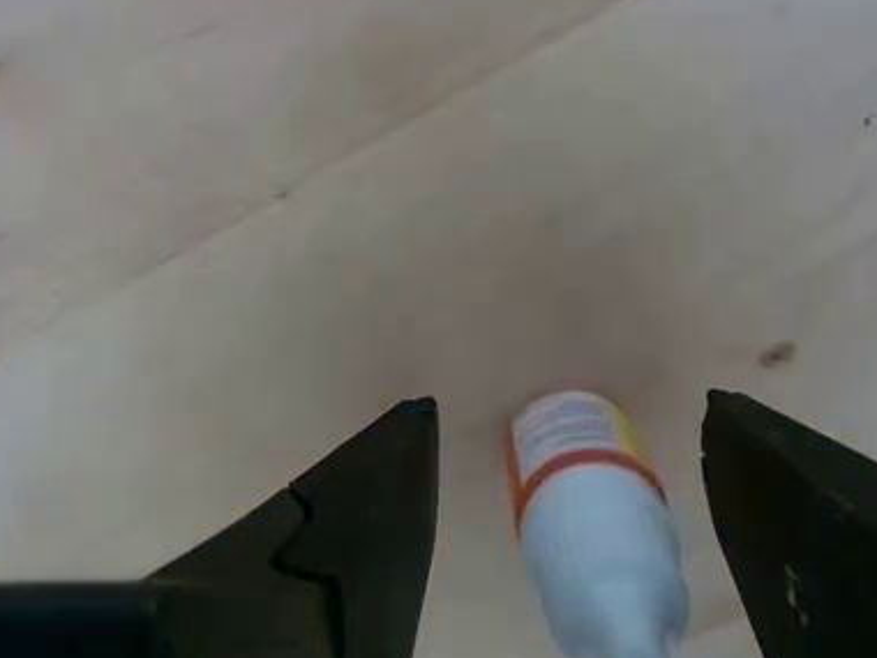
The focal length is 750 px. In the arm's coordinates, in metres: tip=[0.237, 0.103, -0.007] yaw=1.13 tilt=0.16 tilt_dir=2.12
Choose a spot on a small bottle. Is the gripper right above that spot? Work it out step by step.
Small bottle: pixel (594, 525)
Spot straight below the gripper: (564, 412)
Offset right in the image ≈ -0.001 m
Offset up in the image ≈ -0.003 m
Image right, in the arm's axes = (cos(yaw), sin(yaw)) = (cos(1.13), sin(1.13)) = (0.427, 0.904)
Image up, in the arm's axes = (-sin(yaw), cos(yaw)) = (-0.904, 0.427)
Move = offset right × image right + offset up × image up = -0.001 × (0.427, 0.904) + (-0.003) × (-0.904, 0.427) = (0.002, -0.002) m
New position = tip + move = (0.237, 0.103) + (0.002, -0.002) = (0.239, 0.101) m
Length of the move = √(0.002² + (-0.002)²) = 0.003 m
Lined up (within 0.02 m)? 0.003 < 0.02, so yes
